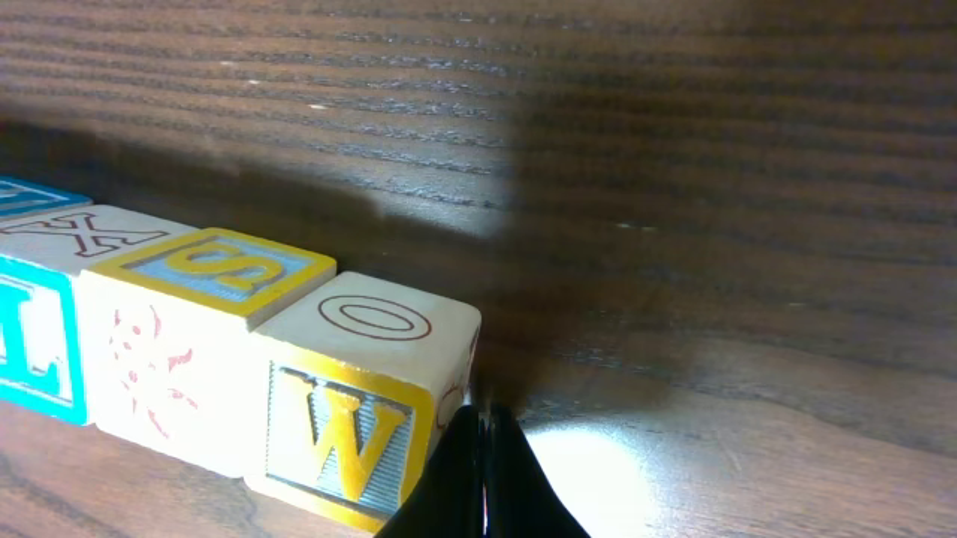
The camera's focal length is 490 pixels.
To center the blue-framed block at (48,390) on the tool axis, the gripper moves 76 millimeters left and 15 millimeters up.
